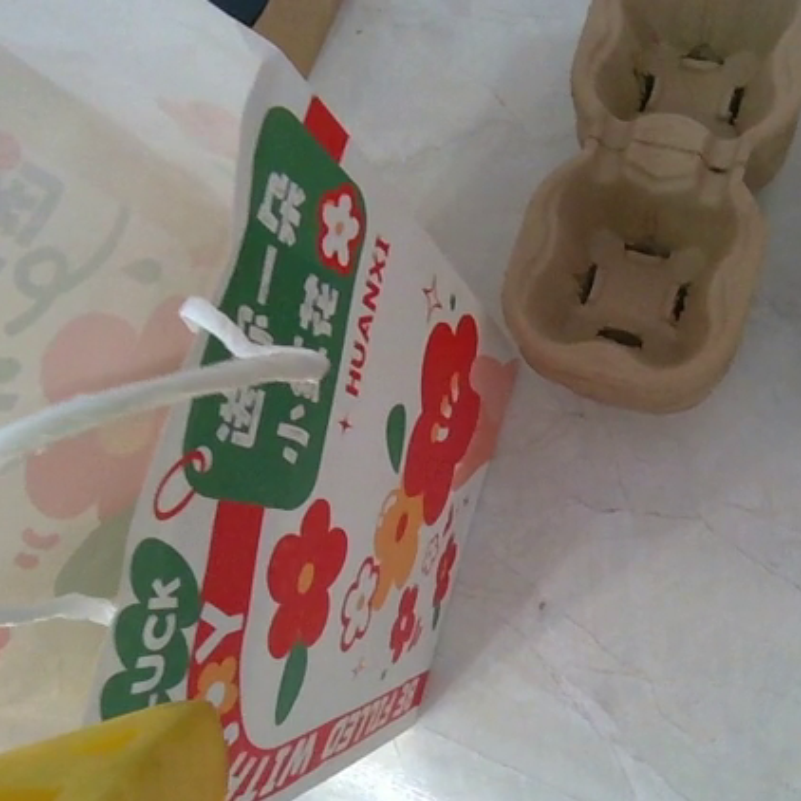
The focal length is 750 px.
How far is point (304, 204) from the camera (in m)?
0.19
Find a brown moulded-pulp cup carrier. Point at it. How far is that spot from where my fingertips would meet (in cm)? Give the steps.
Where the fingertips would meet: at (515, 739), depth ≈ 9.3 cm
Brown moulded-pulp cup carrier: at (640, 245), depth ≈ 36.8 cm
Forward = object depth − fingertip depth = 36.8 − 9.3 = 27.5 cm
Right of the fingertips ≈ 6.6 cm
Down from the fingertips ≈ -14.0 cm
Distance = √(forward² + right² + down²) = √(27.5² + 6.6² + (-14.0)²) = 31.6 cm
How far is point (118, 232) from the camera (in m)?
0.28
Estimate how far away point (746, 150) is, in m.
0.32
